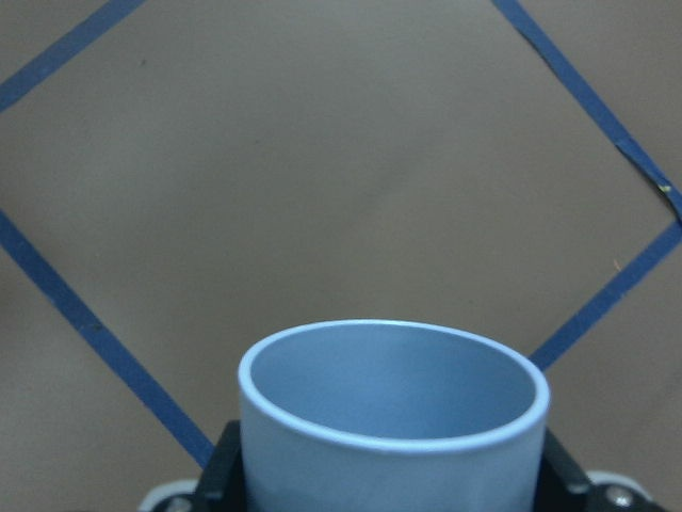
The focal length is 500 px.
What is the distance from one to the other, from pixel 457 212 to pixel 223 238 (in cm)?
10.5

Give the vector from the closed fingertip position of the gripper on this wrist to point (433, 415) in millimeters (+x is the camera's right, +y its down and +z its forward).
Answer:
(23, 3, 30)

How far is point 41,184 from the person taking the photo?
0.683ft

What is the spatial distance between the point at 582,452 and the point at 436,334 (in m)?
0.101

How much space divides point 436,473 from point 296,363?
0.271 ft

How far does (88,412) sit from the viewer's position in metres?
0.207

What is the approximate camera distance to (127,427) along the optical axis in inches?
8.20

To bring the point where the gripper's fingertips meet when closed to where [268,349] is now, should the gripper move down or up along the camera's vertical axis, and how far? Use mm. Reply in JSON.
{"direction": "up", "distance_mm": 22}

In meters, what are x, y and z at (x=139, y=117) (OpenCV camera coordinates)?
(-0.088, -0.060, 0.213)

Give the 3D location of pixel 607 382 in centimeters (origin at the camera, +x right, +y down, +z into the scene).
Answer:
(12.4, 5.8, 23.0)

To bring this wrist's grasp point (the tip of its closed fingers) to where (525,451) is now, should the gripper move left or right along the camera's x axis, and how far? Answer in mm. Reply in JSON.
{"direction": "right", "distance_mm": 36}

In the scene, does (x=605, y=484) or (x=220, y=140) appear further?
(x=220, y=140)

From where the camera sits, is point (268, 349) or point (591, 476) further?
point (591, 476)

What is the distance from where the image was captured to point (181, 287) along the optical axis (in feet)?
0.697

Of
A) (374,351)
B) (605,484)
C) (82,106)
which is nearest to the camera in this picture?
(605,484)

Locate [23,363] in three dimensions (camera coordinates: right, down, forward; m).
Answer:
(-0.133, 0.044, 0.205)

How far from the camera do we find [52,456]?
0.205 metres

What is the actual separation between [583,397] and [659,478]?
5.4cm

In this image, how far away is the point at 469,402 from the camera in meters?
0.190

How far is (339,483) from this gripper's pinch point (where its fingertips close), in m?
0.045

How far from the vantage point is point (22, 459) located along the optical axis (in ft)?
0.668

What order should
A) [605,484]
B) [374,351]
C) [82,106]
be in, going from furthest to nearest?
[82,106] > [374,351] > [605,484]

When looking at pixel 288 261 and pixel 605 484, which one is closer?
pixel 605 484

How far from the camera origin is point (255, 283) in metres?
0.215

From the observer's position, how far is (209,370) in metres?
0.212

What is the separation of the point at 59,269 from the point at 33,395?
53 millimetres
